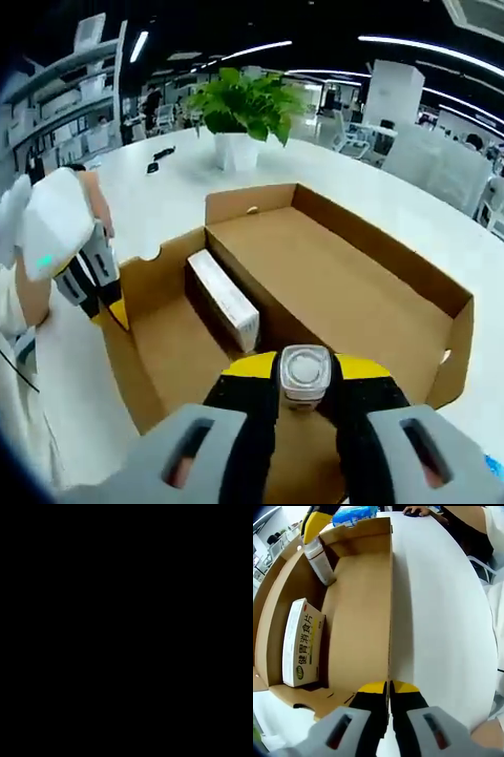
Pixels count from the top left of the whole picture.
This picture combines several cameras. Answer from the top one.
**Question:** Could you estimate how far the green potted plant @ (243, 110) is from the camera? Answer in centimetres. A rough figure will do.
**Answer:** 53 cm

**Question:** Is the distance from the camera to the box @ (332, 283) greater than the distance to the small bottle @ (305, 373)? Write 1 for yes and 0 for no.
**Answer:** 1

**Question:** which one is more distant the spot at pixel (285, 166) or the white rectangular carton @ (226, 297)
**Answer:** the spot at pixel (285, 166)

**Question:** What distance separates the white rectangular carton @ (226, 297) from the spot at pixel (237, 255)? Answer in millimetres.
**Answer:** 44 mm

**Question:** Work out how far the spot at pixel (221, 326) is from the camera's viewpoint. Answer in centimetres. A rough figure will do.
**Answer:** 26 cm

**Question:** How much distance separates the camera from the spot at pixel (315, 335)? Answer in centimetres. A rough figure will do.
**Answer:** 16 cm

